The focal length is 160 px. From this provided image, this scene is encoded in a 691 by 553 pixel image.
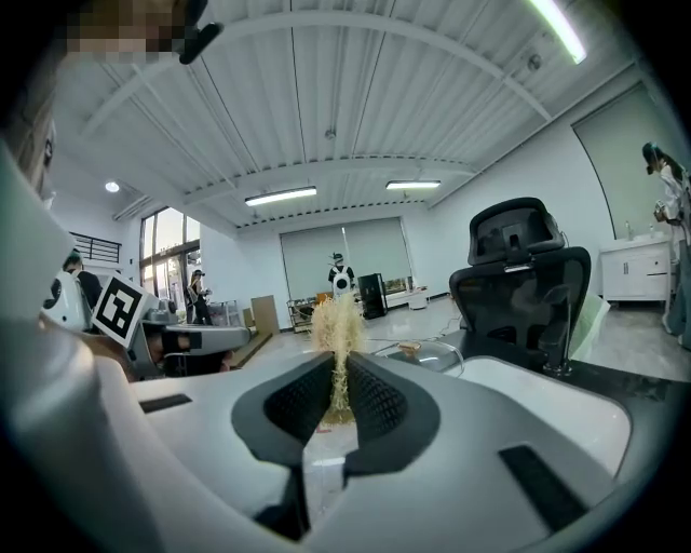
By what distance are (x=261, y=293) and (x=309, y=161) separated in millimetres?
3278

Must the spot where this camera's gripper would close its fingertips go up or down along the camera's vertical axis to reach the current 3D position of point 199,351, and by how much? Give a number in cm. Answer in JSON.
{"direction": "down", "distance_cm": 3.1}

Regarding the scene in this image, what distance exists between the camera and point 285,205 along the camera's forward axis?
3466mm

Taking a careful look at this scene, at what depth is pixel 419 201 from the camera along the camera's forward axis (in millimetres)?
4419

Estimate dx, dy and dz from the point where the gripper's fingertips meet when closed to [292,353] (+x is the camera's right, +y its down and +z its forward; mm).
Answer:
(-846, 1281, 2356)

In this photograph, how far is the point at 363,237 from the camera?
4.479 meters

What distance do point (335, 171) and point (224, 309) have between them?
374.7 cm

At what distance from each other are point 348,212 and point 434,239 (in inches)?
103.99

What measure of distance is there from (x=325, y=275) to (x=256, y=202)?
8.131 feet

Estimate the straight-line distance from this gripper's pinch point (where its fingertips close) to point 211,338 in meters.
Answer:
0.141

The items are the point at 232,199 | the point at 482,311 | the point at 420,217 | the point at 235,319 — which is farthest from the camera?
the point at 420,217

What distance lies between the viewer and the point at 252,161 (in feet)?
6.171

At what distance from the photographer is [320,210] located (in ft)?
13.411

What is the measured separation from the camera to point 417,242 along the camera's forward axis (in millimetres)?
4393

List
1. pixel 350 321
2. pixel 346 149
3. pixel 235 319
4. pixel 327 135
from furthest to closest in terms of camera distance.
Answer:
pixel 235 319, pixel 346 149, pixel 327 135, pixel 350 321

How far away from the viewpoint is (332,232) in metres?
4.412

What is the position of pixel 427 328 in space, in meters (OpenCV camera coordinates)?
(1.380, 0.929, 2.456)

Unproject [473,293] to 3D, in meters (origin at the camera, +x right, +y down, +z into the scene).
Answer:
(0.486, 0.076, 0.515)

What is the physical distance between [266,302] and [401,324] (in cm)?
326.2

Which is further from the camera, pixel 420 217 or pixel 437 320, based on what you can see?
pixel 420 217

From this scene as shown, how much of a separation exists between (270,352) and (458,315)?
348.8 centimetres

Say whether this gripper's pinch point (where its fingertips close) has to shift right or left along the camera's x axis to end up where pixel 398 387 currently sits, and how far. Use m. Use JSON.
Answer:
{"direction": "right", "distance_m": 0.032}

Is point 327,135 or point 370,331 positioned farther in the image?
point 370,331

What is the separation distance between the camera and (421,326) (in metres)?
2.601

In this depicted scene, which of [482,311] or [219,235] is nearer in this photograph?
[482,311]

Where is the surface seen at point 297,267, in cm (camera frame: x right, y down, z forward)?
(-124.3, -15.1, 427.0)

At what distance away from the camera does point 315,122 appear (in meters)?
1.512
